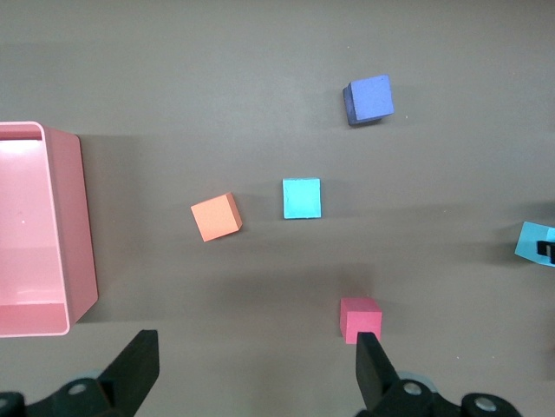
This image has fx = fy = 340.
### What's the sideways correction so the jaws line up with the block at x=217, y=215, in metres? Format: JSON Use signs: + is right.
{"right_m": -0.090}

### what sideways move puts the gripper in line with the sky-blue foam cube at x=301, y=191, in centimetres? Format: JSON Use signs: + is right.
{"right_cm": 4.3}

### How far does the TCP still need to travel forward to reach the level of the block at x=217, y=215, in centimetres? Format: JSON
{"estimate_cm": 37.0}

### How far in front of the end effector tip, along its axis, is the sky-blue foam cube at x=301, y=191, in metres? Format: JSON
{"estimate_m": 0.371}

